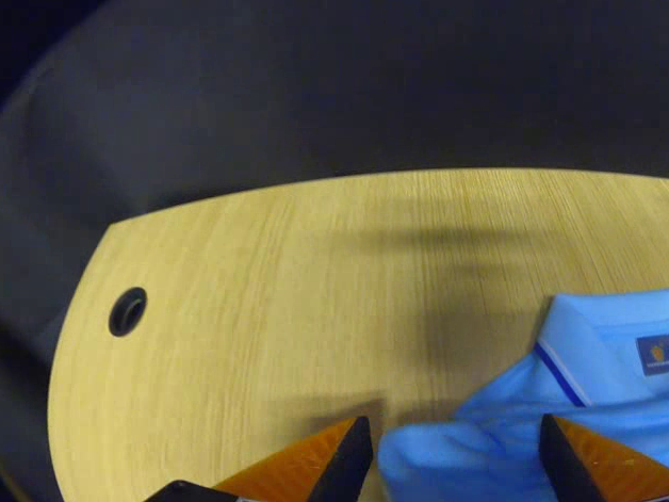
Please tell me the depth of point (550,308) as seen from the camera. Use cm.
17.9 cm
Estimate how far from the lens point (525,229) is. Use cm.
23.7 cm
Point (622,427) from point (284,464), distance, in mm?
168 mm
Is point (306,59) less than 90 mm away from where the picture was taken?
No
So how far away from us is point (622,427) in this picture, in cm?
10.5 cm
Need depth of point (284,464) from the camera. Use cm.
10.1 cm
